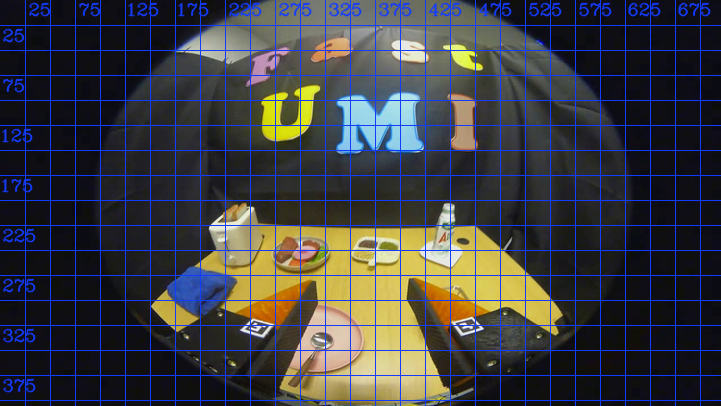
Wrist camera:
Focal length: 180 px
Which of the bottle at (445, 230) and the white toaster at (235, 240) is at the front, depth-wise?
the white toaster
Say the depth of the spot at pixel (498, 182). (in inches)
around 25.6in
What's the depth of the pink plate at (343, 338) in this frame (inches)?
around 10.2in
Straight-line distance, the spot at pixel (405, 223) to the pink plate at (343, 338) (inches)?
around 23.1in
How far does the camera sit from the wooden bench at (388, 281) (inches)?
around 18.1in
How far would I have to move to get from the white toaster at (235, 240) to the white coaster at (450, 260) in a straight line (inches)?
around 26.4in
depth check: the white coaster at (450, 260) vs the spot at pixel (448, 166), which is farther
the spot at pixel (448, 166)
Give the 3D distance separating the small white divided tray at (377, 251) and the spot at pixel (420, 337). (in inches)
around 14.3in
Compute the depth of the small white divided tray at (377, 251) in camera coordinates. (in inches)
around 23.2in
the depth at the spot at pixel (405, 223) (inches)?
around 30.1in
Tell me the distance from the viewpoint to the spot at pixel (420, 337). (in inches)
around 10.2in
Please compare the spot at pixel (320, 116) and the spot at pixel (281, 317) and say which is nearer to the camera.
the spot at pixel (281, 317)
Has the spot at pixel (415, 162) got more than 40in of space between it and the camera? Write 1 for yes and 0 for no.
0
